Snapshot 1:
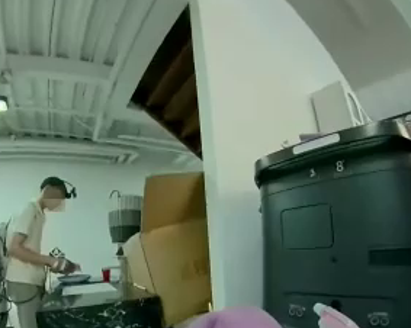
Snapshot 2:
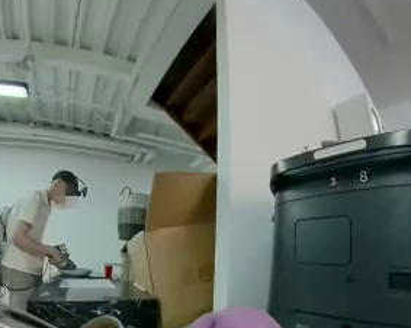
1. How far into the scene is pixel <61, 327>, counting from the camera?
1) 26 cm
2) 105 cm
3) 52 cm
3)
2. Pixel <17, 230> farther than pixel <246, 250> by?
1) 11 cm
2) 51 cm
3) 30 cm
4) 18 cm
3)
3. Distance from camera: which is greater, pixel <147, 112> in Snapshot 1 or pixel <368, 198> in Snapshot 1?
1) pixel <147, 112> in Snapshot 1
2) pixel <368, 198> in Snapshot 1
1)
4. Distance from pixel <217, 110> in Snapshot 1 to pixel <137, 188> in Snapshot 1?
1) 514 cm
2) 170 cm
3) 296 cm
3)
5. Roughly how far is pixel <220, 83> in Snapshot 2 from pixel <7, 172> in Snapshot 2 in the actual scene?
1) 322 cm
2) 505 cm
1)
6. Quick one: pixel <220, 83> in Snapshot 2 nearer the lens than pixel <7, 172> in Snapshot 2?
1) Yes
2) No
1)
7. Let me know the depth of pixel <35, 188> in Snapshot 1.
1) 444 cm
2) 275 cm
2)
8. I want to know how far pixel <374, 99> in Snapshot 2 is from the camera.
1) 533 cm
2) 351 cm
2)
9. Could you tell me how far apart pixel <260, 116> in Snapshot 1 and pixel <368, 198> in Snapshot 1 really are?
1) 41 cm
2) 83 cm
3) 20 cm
2)
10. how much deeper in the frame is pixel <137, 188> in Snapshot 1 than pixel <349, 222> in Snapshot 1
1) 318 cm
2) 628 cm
1)
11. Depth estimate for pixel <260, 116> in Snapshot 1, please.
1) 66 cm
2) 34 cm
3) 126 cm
3)
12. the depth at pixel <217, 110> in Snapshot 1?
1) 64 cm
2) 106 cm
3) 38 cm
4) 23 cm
2)
